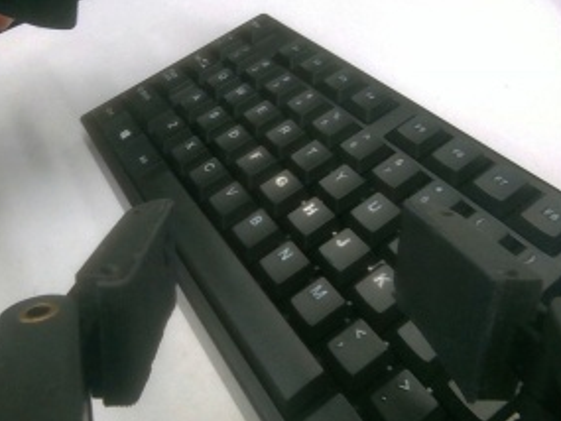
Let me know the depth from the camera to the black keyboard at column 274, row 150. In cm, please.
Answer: 18.8 cm
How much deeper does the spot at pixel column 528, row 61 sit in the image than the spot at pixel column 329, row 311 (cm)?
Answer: 9.0 cm
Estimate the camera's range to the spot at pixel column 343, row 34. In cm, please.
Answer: 26.7 cm
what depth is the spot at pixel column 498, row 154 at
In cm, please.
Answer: 17.0 cm
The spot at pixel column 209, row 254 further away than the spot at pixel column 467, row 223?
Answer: Yes
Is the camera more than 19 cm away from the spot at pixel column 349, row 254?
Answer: No
